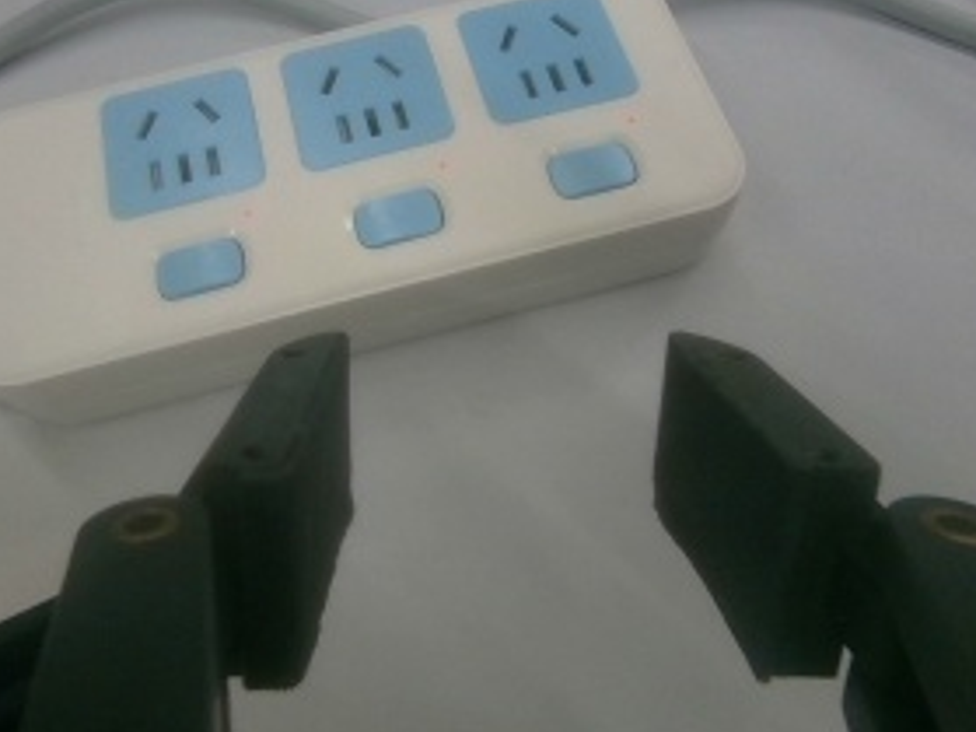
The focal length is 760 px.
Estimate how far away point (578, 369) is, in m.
0.172
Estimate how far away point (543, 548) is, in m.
0.158
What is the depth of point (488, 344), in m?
0.175
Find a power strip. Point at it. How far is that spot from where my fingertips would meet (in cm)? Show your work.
Where the fingertips would meet: at (499, 398), depth ≈ 11.2 cm
Power strip: at (411, 173), depth ≈ 15.9 cm
Ahead = object depth - fingertip depth = 15.9 - 11.2 = 4.7 cm
Right of the fingertips ≈ -1.5 cm
Down from the fingertips ≈ -4.4 cm
Distance = √(ahead² + right² + down²) = √(4.7² + (-1.5)² + (-4.4)²) = 6.6 cm
